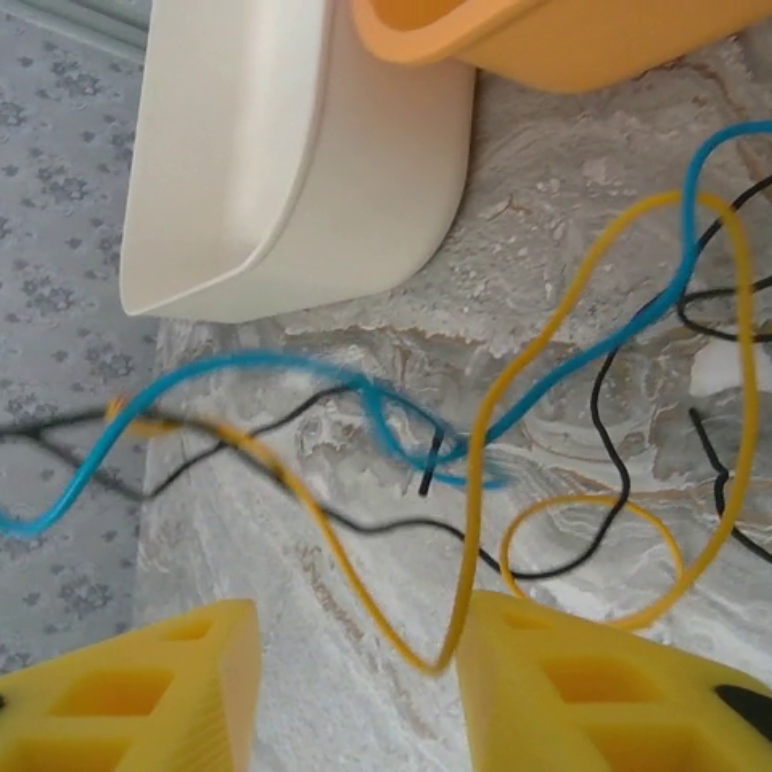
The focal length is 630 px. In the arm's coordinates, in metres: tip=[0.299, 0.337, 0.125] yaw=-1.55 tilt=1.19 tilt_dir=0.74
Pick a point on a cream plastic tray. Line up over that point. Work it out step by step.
Cream plastic tray: at (299, 177)
Spot straight below the gripper: (743, 606)
Offset right in the image ≈ -0.061 m
Offset up in the image ≈ 0.128 m
Image right, in the arm's axes = (cos(yaw), sin(yaw)) = (cos(-1.55), sin(-1.55)) = (0.021, -1.000)
Image up, in the arm's axes = (-sin(yaw), cos(yaw)) = (1.000, 0.021)
Move = offset right × image right + offset up × image up = -0.061 × (0.021, -1.000) + 0.128 × (1.000, 0.021) = (0.127, 0.064) m
New position = tip + move = (0.299, 0.337) + (0.127, 0.064) = (0.426, 0.401) m
Length of the move = √(0.127² + 0.064²) = 0.142 m
Lined up before moving (within 0.02 m)? 0.142 ≥ 0.02, so no
